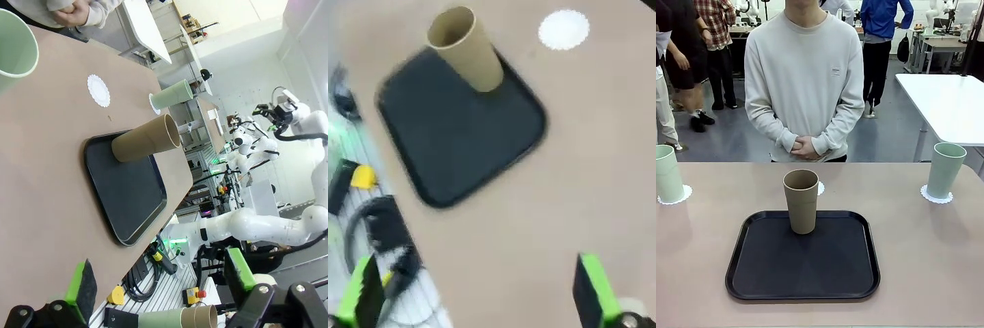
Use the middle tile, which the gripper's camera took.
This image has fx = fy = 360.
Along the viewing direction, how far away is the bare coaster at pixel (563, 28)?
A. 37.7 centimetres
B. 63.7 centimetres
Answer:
B.
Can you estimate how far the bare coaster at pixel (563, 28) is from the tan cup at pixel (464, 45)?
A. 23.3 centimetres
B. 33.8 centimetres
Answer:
A.
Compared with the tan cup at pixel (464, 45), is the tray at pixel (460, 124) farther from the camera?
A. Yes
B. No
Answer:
A.
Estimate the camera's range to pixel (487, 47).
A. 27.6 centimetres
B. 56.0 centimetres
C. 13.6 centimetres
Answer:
B.
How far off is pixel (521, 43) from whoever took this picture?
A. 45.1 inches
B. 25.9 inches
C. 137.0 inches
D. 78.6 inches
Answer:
B.
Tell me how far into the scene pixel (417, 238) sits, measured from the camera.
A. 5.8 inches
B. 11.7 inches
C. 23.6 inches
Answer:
C.
